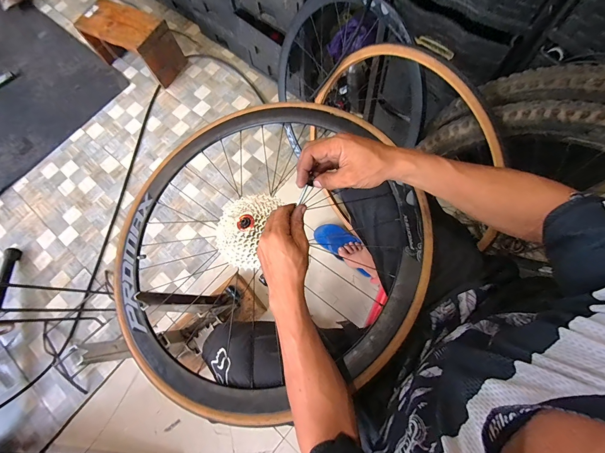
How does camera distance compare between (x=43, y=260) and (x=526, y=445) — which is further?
(x=43, y=260)

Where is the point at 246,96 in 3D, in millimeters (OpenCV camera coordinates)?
(-259, -610, 1389)

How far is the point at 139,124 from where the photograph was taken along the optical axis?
1.38 meters

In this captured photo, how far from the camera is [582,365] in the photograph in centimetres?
20.2

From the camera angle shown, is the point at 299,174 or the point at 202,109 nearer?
the point at 299,174

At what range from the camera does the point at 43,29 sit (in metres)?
1.60

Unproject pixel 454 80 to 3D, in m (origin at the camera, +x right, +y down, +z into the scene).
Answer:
(0.317, -0.304, 0.619)

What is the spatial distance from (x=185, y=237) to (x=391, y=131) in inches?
35.29

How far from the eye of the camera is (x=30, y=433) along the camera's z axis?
1.03 meters

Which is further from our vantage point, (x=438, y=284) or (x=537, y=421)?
(x=438, y=284)

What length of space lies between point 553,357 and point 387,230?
0.36m

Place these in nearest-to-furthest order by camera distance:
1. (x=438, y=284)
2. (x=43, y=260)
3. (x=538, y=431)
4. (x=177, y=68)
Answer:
(x=538, y=431), (x=438, y=284), (x=43, y=260), (x=177, y=68)

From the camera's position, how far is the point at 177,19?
1.56m

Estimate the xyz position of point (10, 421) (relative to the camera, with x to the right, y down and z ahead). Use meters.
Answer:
(-1.079, 0.720, 1.097)

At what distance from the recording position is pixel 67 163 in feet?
4.43

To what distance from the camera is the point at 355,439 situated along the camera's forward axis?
39.6 cm

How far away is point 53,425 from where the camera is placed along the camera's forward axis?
1030 mm

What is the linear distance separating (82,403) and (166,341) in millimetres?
529

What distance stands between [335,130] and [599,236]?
48.3 centimetres

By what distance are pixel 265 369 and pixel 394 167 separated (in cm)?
39.8

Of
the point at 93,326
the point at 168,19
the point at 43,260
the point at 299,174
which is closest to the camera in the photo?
the point at 299,174

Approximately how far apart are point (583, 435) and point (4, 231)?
1808mm

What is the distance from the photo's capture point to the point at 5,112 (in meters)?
1.44
